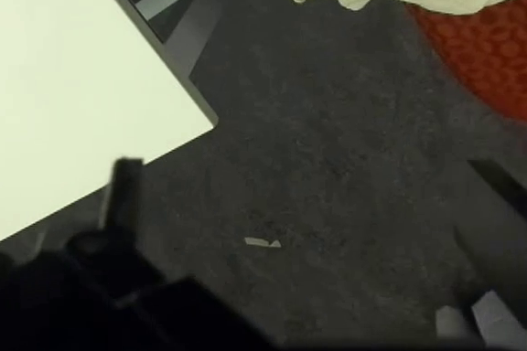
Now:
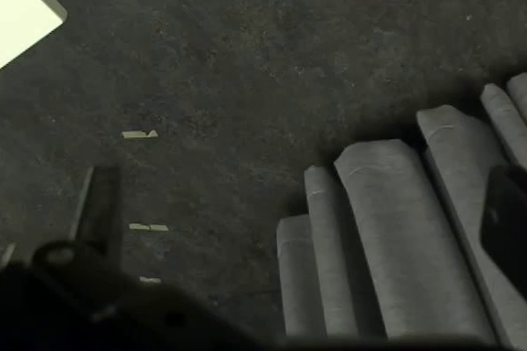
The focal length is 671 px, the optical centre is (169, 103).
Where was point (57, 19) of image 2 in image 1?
[208, 124]
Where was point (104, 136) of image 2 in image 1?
[226, 239]
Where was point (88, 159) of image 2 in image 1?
[206, 259]
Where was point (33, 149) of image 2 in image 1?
[154, 241]
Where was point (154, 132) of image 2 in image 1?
[277, 243]
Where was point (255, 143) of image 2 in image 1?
[384, 270]
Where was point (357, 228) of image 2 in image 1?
out of view
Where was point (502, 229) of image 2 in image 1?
on the gripper
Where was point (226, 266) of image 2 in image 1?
out of view
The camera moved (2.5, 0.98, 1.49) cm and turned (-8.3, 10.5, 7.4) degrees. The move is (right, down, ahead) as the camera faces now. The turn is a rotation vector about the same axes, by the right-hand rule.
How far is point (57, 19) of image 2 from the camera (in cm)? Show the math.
Same point in image 1: (208, 124)
Lens distortion: small
With the camera's turn undone = (208, 124) rotated by (8.3, -10.5, -7.4) degrees = (81, 29)
Disparity in x = 81 - 57 = 24 px
Pixels from centre = 81 - 169 = -88 px
Depth = (focal length × move right - pixels from centre × move ahead) / disparity = (671 × 2.5 - (-88) × 1.49) / 24 = (1677.5 - (-131.12)) / 24 = 1808.62 / 24 = 75.4 cm
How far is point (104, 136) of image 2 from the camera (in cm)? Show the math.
Same point in image 1: (226, 239)
Lens distortion: small
With the camera's turn undone = (226, 239) rotated by (8.3, -10.5, -7.4) degrees = (113, 140)
Disparity in x = 113 - 104 = 9 px, too small to triangulate
Estimated depth ≈ 192.6 cm
